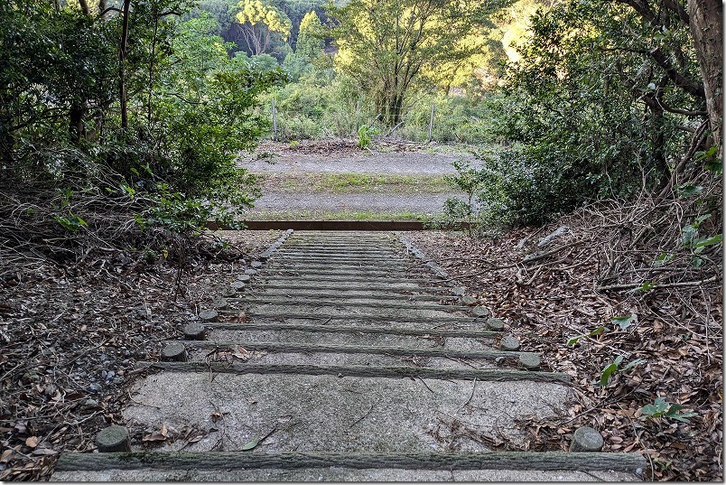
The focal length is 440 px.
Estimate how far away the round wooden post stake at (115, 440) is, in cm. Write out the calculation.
Edge pixels: (95, 438), (130, 438)
Actual span ~ 13.3 cm
Span in pixels = 130 - 95 = 35 px
Distance = focal length * actual span / span in pixels = 440 * 13.3 / 35 = 167.2 cm
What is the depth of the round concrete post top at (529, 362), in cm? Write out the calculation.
Edge pixels: (518, 361), (541, 361)
Actual span ~ 13.0 cm
Span in pixels = 541 - 518 = 23 px
Distance = focal length * actual span / span in pixels = 440 * 13.0 / 23 = 248.7 cm
